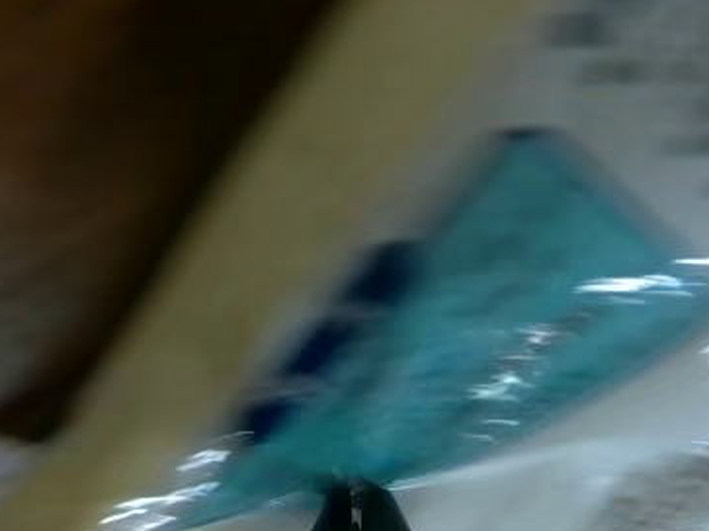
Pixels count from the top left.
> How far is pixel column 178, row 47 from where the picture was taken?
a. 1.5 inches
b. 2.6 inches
b. 2.6 inches
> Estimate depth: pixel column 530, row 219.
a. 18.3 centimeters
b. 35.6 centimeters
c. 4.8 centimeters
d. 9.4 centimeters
d. 9.4 centimeters
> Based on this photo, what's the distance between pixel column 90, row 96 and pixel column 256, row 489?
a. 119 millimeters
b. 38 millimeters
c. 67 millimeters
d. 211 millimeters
c. 67 millimeters
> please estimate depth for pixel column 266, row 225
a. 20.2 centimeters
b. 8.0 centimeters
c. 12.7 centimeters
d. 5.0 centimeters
b. 8.0 centimeters
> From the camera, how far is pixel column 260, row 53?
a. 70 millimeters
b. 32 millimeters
a. 70 millimeters
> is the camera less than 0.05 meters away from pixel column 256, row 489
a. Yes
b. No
b. No
